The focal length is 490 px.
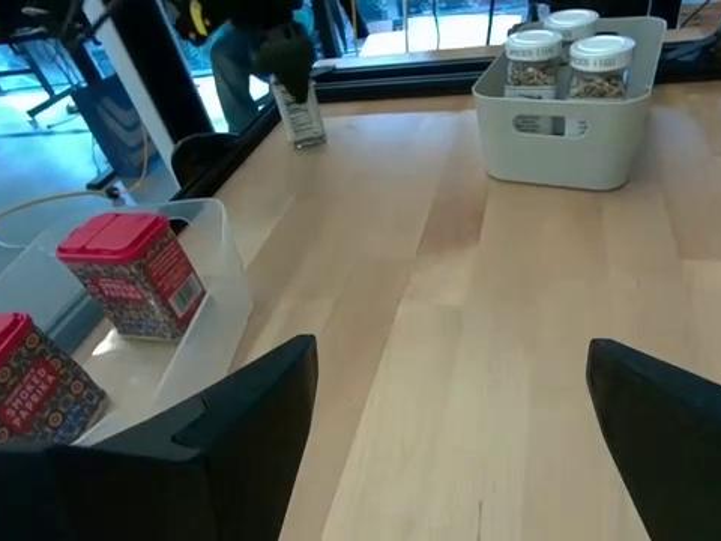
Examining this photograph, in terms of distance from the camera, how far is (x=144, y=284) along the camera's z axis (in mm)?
327

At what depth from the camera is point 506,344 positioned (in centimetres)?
29.6

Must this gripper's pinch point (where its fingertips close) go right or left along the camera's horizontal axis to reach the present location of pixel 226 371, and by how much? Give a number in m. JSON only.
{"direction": "left", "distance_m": 0.107}

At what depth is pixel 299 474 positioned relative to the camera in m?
0.264

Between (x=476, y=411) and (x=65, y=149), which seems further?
(x=65, y=149)

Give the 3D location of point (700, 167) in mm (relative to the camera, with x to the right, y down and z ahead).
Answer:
(287, -87, 388)

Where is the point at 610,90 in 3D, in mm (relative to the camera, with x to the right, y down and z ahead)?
(185, -133, 346)

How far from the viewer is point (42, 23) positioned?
2.098 metres

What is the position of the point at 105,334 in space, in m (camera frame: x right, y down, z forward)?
(-0.195, 0.049, 0.387)

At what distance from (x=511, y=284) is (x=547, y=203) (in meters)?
0.102

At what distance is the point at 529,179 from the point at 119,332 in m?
0.352

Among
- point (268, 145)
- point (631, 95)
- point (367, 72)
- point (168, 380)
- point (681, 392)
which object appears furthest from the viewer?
point (367, 72)

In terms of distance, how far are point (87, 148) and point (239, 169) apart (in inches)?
128.54

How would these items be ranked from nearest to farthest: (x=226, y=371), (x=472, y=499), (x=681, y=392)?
(x=681, y=392), (x=472, y=499), (x=226, y=371)

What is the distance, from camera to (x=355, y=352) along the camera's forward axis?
32.0 centimetres

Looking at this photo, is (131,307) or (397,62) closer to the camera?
(131,307)

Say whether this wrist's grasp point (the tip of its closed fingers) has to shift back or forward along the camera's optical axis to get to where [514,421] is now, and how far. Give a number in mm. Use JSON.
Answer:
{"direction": "forward", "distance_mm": 149}

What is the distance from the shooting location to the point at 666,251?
1.064 feet

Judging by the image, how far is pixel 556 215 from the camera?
14.96 inches

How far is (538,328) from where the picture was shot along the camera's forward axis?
0.984 feet

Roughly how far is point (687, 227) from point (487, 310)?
0.165 metres

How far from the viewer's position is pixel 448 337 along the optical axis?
0.311 metres

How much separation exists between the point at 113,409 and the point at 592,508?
292mm

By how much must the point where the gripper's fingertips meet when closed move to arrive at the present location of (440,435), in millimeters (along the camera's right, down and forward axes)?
(26, 69, 153)

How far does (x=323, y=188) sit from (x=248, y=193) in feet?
0.274

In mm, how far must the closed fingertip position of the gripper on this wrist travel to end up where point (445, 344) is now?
204

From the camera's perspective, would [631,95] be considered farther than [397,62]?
No
